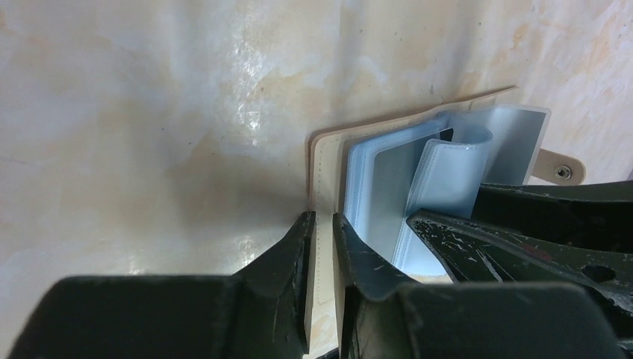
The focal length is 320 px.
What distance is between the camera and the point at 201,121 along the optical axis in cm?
10.4

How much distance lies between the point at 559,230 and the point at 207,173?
16.8cm

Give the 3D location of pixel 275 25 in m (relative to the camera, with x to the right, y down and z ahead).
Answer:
(-0.015, -0.050, 0.104)

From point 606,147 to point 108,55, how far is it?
509 mm

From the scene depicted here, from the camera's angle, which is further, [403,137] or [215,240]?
[403,137]

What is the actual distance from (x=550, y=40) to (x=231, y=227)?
0.741ft

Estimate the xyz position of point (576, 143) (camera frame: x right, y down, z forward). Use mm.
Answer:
(257, -37, 321)

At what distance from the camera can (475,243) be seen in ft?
0.494

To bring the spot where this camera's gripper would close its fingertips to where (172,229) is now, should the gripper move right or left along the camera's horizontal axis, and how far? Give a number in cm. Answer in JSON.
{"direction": "left", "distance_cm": 5.3}

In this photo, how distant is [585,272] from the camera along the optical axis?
0.123 metres

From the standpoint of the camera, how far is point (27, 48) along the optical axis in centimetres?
7.4

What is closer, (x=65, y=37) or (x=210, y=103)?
(x=65, y=37)

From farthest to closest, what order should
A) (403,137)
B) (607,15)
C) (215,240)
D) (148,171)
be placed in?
1. (607,15)
2. (403,137)
3. (215,240)
4. (148,171)

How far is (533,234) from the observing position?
0.548ft

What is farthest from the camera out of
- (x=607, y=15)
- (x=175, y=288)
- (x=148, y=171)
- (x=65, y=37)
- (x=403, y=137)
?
(x=607, y=15)

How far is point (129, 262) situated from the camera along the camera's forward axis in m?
0.111

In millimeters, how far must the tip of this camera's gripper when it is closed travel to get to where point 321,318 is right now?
80

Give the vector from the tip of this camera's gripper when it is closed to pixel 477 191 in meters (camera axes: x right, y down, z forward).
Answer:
(0.080, -0.013, 0.016)

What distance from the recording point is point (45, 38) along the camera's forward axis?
0.246ft

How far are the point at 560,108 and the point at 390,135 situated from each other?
0.204m

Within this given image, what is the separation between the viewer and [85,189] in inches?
3.68

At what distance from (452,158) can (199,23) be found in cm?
12.1

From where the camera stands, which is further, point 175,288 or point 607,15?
point 607,15

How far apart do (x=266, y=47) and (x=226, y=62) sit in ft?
0.047

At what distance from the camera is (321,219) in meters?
0.153

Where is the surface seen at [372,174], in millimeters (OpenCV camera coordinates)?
(23, -2, 149)

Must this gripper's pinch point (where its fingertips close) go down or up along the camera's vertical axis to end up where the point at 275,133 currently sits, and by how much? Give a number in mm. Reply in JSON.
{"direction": "up", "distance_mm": 37}
